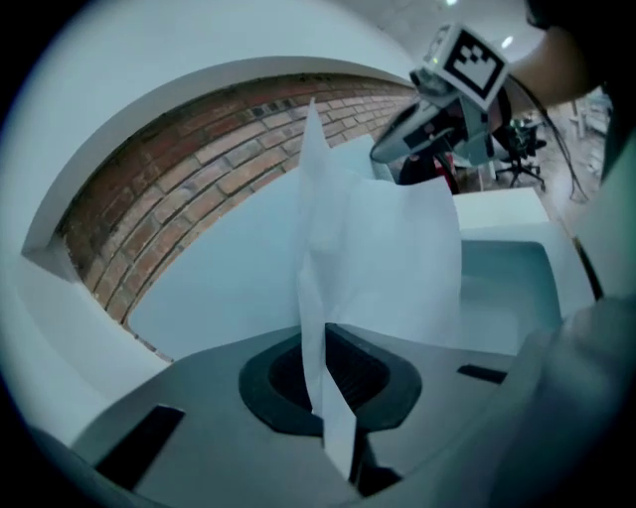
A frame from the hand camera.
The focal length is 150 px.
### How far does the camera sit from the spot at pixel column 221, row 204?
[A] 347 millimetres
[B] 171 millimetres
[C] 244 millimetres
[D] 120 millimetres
A

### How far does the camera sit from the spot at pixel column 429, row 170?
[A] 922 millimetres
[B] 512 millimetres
B

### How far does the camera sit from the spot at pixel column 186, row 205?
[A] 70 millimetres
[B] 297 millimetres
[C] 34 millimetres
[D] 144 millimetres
B

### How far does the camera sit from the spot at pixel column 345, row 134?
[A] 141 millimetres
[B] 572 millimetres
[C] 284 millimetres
B

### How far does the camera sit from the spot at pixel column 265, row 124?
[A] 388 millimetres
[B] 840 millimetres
A

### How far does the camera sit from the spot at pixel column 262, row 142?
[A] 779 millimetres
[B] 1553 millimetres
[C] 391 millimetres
C

